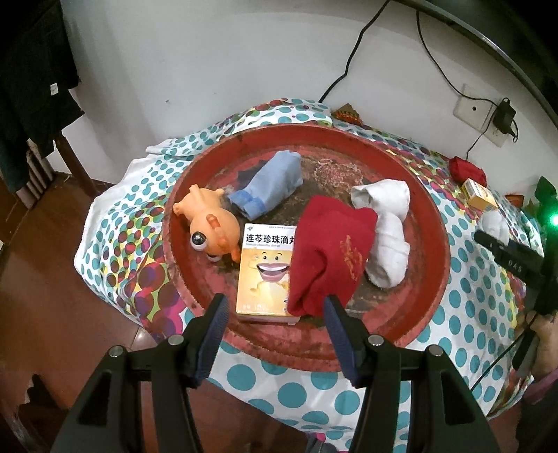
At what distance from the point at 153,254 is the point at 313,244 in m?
0.174

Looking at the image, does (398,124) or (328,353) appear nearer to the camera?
(328,353)

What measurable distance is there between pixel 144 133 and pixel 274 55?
21.81 inches

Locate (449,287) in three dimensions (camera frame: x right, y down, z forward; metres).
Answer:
(0.217, 0.059, 0.197)

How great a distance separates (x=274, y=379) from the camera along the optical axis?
15.2 centimetres

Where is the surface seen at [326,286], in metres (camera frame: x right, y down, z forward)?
(0.034, 0.031, 0.137)

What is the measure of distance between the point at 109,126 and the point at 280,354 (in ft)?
3.318

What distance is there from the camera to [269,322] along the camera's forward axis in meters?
0.178

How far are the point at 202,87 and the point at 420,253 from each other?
0.588 metres

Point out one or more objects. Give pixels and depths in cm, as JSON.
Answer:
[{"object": "red tray", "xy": [429, 265], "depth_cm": 20.2}, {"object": "box", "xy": [262, 272], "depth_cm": 17.3}, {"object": "orange toy", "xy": [209, 223], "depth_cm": 16.8}]

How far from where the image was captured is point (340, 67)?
1.015 feet

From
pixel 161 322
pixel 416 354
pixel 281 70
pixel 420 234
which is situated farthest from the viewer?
pixel 281 70

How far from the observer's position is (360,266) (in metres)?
0.146

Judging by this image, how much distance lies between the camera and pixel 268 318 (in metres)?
0.164

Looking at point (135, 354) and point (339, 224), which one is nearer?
point (135, 354)

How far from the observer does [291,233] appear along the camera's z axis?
0.194 metres

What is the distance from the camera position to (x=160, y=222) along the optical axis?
0.343 meters

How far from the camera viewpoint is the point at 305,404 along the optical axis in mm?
139
